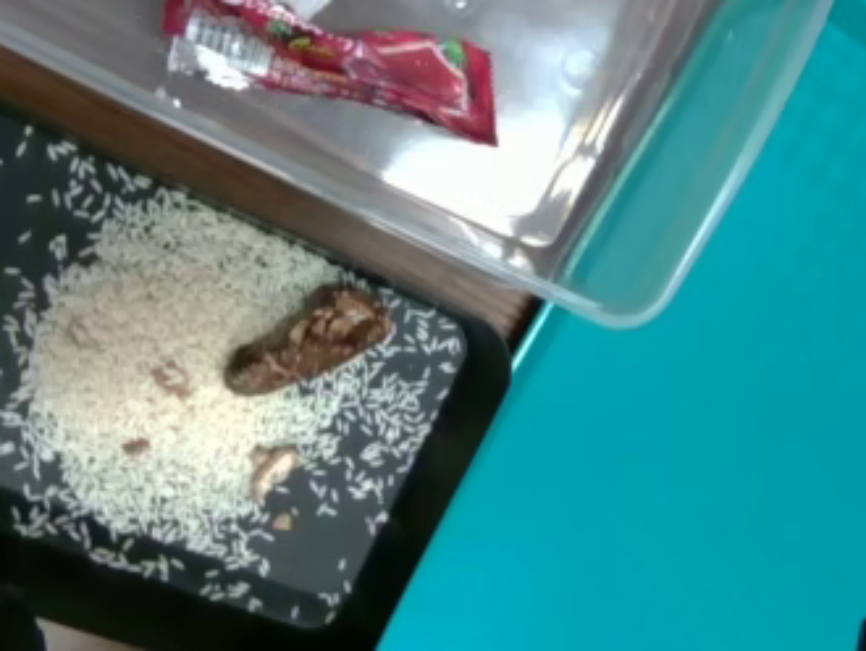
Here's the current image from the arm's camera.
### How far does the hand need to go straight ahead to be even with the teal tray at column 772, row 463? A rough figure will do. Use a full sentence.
In the gripper's forward direction, the gap from the tips to the teal tray at column 772, row 463 measures 29 cm.

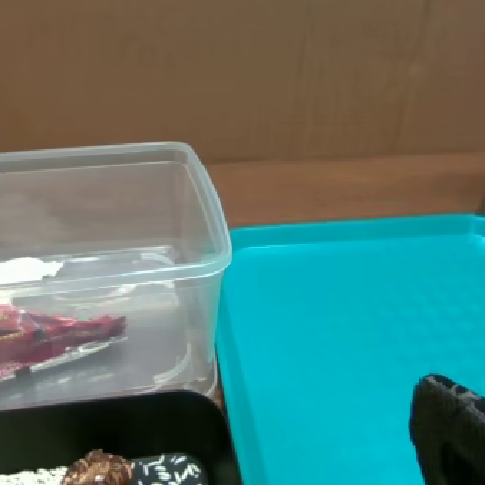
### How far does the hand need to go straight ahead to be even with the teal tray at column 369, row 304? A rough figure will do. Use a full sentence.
In the gripper's forward direction, the gap from the tips to the teal tray at column 369, row 304 measures 23 cm.

